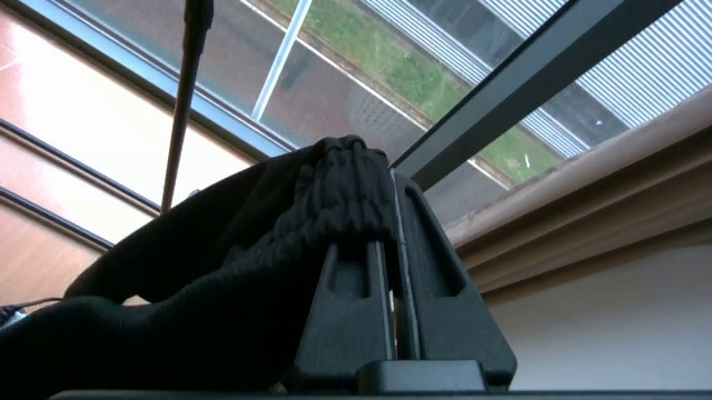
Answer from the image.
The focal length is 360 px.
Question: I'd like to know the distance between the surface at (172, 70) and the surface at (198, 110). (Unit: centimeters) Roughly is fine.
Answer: 14 centimeters

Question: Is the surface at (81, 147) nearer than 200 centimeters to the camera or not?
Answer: yes

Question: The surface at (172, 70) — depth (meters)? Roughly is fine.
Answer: 1.08 meters

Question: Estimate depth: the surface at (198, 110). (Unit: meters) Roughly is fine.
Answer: 1.11 meters

